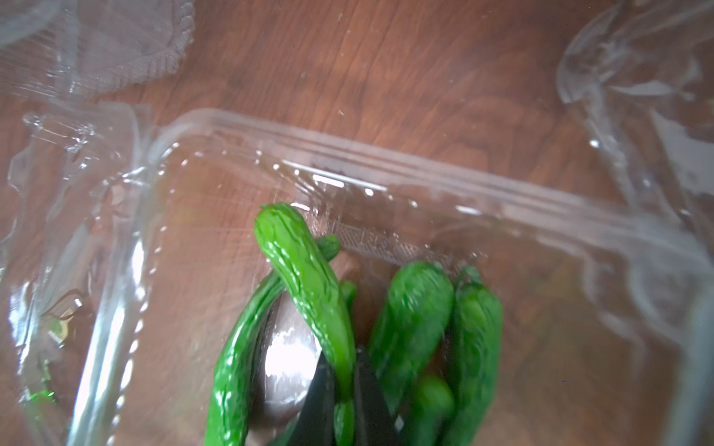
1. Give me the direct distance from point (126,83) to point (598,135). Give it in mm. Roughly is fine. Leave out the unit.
210
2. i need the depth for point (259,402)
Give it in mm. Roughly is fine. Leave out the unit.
114
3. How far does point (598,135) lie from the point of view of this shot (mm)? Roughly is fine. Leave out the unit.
92
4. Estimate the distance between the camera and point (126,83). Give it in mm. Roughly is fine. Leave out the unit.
126
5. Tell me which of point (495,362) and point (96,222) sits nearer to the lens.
point (495,362)
